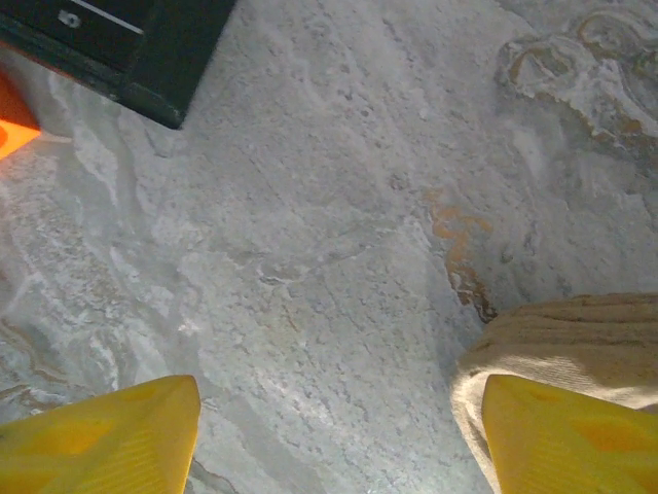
The z-distance from the camera to the surface at (463, 95) is 6 inches.
The actual distance between the surface at (389, 420) and the surface at (463, 95) is close to 5 inches.
Straight-line distance, the surface at (80, 185) to the surface at (440, 211): 5 inches.
From the viewpoint of this photo, the surface at (389, 420) is 6 inches away.
The distance separating the surface at (221, 387) and the surface at (119, 282) is roughly 2 inches.
